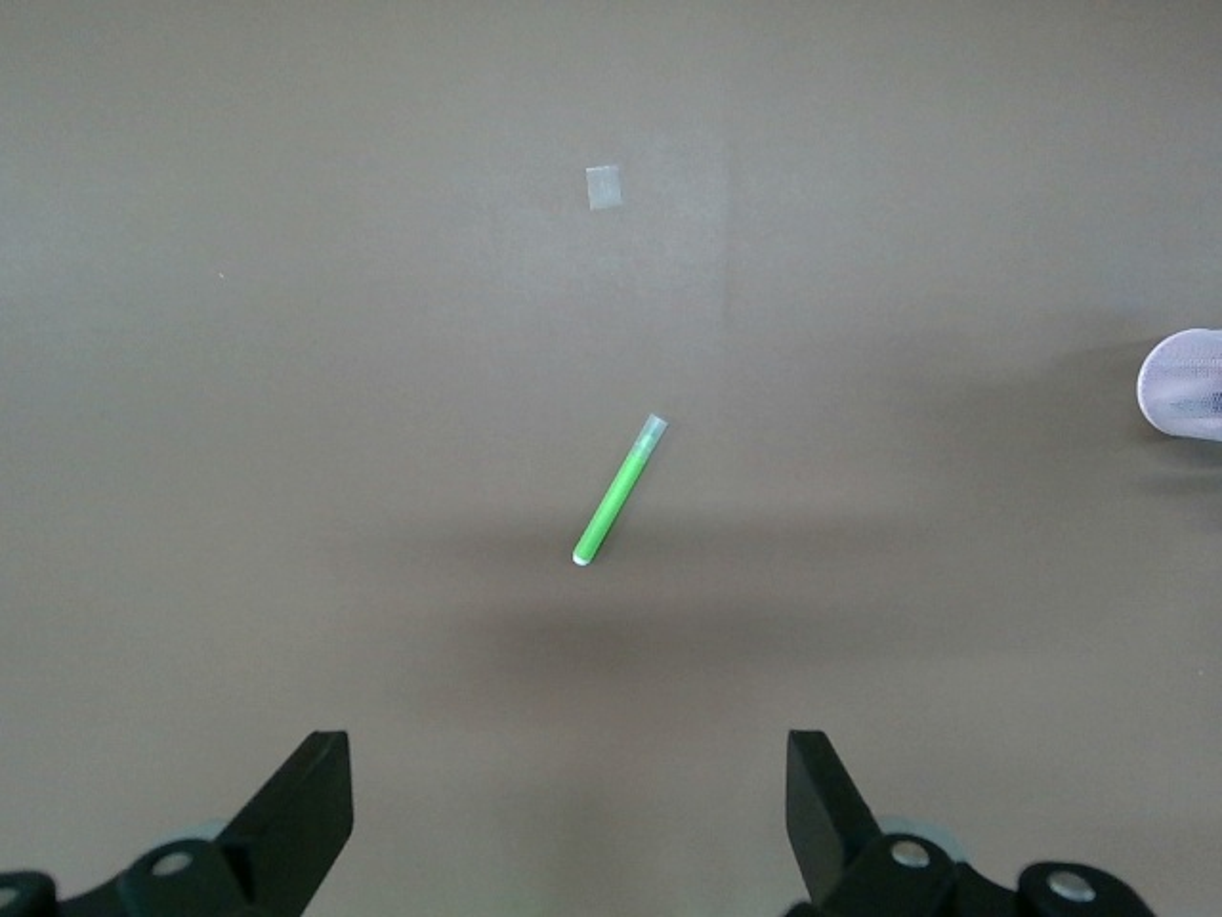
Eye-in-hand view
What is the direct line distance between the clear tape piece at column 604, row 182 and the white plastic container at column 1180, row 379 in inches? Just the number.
17.9
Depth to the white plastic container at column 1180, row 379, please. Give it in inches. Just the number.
21.6
